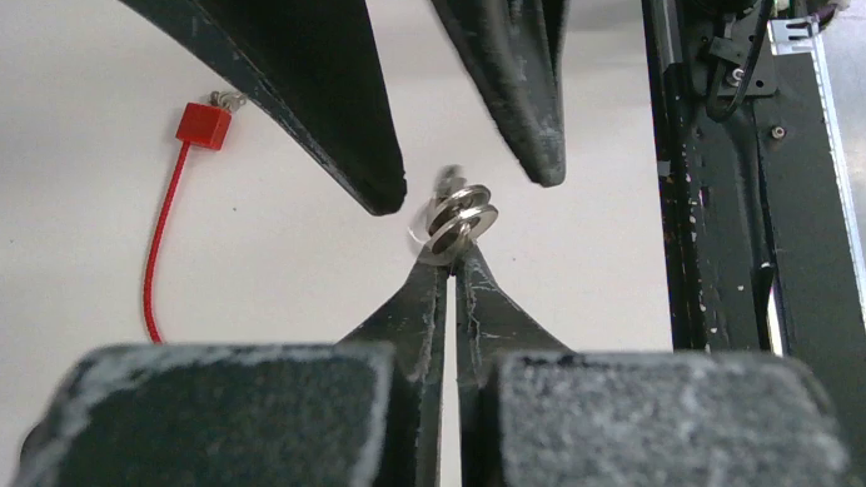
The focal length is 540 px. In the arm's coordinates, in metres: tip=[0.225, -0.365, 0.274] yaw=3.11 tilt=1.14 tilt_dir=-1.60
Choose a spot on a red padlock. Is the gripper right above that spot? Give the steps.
Red padlock: at (200, 124)
Where the gripper would land: (463, 300)
Error right in the image ≈ -0.205 m
Error up in the image ≈ 0.137 m
Image right, in the arm's axes = (cos(yaw), sin(yaw)) = (cos(3.11), sin(3.11)) = (-1.000, 0.032)
Image up, in the arm's axes = (-sin(yaw), cos(yaw)) = (-0.032, -1.000)
Move = error right · image right + error up · image up = -0.205 · (-1.000, 0.032) + 0.137 · (-0.032, -1.000) = (0.201, -0.144) m
Goal = tip + move = (0.225, -0.365) + (0.201, -0.144) = (0.426, -0.509) m
Distance to move = √(0.201² + (-0.144)²) = 0.247 m
Lined up (within 0.02 m)? 0.247 ≥ 0.02, so no
